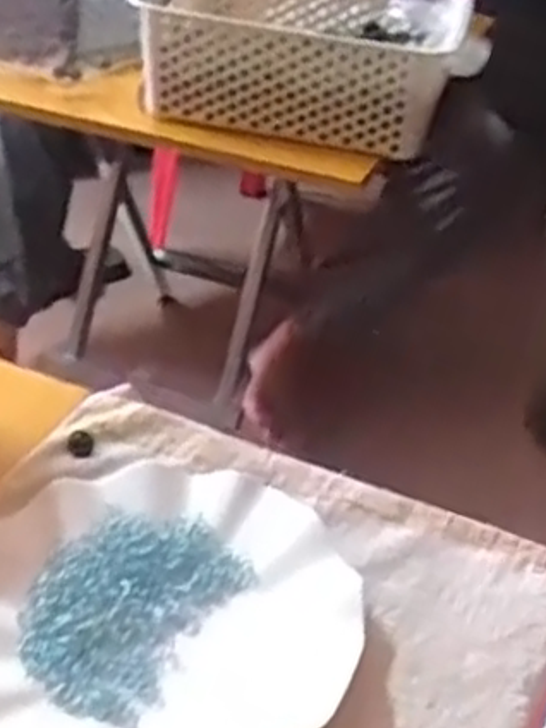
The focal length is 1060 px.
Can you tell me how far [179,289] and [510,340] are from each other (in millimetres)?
525

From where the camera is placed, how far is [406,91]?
0.945 m

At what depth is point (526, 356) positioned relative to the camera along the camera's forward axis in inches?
60.91

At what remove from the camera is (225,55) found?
3.137 feet

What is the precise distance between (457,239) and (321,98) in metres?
0.513

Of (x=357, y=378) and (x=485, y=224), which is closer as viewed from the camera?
(x=485, y=224)

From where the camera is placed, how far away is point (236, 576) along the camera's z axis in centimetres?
52.3

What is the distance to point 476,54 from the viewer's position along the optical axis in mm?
1008

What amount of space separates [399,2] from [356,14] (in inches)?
2.05

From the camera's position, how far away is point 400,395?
1643 mm

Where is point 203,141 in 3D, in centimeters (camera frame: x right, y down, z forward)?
(-6.6, -21.2, 100.3)

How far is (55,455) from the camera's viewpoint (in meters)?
0.596

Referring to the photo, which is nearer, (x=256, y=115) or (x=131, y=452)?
(x=131, y=452)

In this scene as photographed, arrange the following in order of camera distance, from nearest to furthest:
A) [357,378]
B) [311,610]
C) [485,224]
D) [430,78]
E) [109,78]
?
[311,610] → [430,78] → [109,78] → [485,224] → [357,378]

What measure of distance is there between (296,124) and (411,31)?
19.5 centimetres

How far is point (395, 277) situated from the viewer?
4.927 feet

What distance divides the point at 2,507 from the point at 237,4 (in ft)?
2.442

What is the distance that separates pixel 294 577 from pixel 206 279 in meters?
1.186

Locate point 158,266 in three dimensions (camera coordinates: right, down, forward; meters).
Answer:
(-0.180, -0.154, 1.669)

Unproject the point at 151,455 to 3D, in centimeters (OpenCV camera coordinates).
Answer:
(-6.9, 5.2, 60.3)

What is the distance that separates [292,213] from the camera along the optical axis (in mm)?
1448

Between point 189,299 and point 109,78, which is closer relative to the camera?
point 109,78

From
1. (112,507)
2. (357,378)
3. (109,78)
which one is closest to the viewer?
(112,507)
